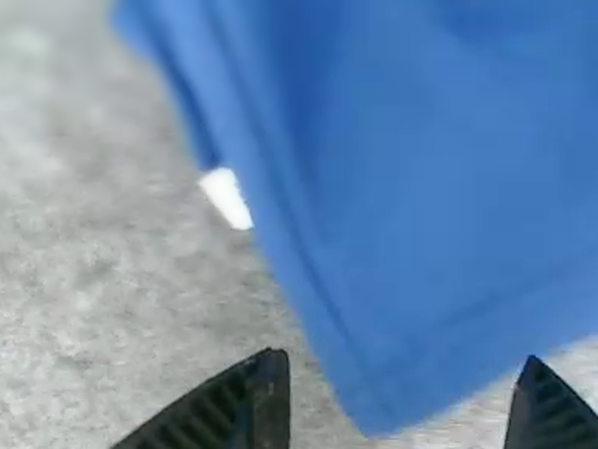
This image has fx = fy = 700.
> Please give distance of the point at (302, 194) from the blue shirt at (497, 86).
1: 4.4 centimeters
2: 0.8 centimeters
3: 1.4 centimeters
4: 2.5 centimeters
1
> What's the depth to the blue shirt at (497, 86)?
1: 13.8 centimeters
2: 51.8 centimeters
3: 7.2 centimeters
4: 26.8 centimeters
1
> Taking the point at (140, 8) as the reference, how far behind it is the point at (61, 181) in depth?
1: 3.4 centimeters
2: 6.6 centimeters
2
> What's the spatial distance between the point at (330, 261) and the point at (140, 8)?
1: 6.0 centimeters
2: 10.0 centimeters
1
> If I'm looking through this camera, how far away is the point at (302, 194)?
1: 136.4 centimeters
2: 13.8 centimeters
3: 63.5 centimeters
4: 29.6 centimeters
2
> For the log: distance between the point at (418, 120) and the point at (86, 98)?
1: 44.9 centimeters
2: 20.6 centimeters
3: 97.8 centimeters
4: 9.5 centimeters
4
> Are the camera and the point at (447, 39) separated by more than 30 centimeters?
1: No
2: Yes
1
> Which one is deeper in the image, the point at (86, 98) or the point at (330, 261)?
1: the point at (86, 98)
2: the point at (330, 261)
1
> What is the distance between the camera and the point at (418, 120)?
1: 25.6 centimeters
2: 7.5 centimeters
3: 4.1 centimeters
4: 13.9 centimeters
4
